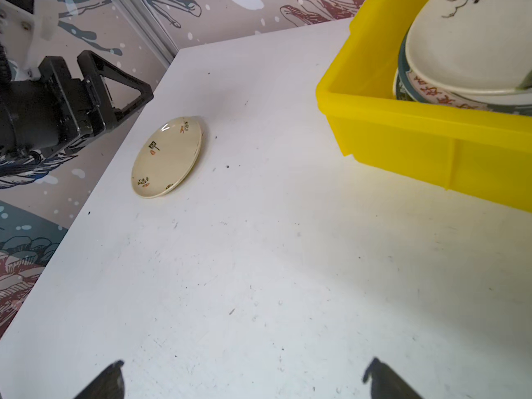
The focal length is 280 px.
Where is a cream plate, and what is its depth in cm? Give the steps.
Pixel: (165, 161)
Opposite edges: (140, 195), (194, 118)
Apparent size = √((194 − 140)² + (195 − 118)²) = 94 px
Real size ≈ 15.0 cm
Depth = focal length × real size / apparent size = 280 × 15.0 / 94 = 44.7 cm
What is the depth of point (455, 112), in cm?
17.1
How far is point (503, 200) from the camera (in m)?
0.215
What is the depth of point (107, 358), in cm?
36.2
